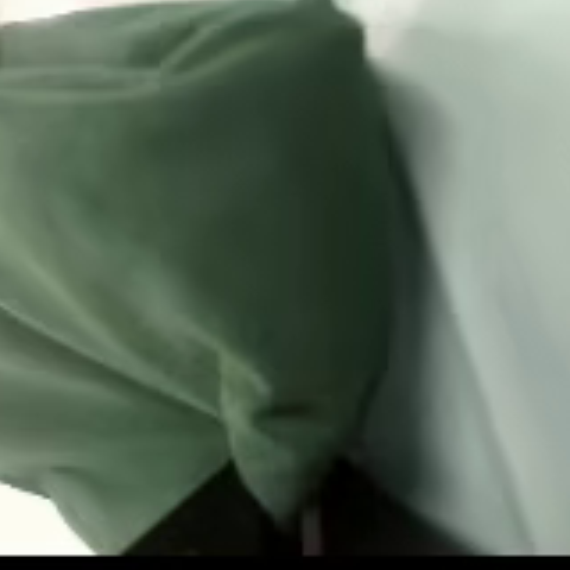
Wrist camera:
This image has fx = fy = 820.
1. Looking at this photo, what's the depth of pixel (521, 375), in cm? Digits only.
11.0
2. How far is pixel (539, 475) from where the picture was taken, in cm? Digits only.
11.0
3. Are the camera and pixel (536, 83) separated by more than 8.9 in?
No.
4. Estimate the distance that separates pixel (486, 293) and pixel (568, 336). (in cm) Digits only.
1.3
